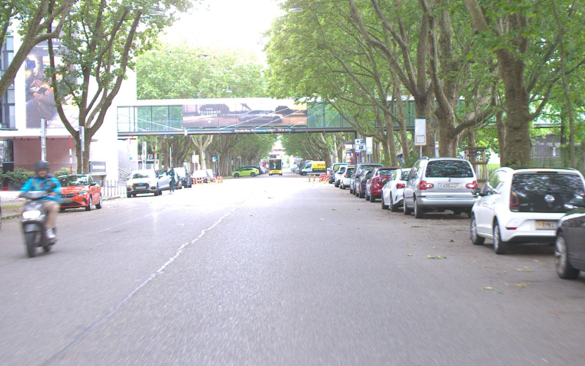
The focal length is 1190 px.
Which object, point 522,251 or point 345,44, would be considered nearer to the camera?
point 522,251

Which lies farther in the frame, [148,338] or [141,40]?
[141,40]

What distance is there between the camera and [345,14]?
7249 cm

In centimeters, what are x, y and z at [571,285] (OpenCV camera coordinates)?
(346, 126, 1481)

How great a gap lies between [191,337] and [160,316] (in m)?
1.54

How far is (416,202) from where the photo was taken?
36176 mm

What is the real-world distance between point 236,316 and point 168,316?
662mm

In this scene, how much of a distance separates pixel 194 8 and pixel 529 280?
51.0m

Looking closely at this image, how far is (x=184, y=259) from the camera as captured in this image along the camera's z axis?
61.2ft

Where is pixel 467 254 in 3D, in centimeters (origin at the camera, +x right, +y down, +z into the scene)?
(288, 117, 1960)

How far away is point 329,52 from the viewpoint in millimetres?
75326

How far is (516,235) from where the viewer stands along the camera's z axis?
19399 millimetres

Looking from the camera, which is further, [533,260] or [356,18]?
[356,18]

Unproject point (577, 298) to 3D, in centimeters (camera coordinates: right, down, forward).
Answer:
(319, 128, 1335)

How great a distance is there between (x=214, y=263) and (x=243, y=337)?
7486 millimetres

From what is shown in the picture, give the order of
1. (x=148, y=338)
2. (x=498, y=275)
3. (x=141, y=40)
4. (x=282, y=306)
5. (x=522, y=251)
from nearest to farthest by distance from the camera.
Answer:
(x=148, y=338), (x=282, y=306), (x=498, y=275), (x=522, y=251), (x=141, y=40)

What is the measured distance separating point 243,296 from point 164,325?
2409 mm

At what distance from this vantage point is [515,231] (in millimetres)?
19367

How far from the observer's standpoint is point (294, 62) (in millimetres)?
77102

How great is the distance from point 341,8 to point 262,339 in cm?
6843

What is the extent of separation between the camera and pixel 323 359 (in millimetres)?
9200

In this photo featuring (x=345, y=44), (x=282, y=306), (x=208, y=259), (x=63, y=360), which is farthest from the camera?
(x=345, y=44)

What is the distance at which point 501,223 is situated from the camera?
66.2 feet
